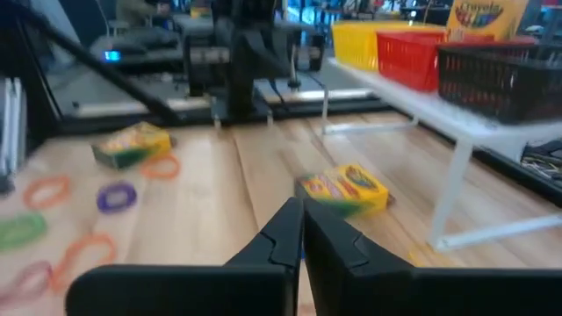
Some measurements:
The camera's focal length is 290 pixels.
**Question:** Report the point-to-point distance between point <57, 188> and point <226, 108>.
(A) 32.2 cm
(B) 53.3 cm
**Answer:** A

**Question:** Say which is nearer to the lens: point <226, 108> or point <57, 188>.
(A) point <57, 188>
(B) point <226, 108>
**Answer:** A

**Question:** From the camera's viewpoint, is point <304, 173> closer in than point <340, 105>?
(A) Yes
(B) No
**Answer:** A

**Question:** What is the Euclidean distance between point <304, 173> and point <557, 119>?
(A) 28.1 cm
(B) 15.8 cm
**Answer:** A

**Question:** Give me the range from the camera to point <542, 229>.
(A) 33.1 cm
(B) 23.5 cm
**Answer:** A

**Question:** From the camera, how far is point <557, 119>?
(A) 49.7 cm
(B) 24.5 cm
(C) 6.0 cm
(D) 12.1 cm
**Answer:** B

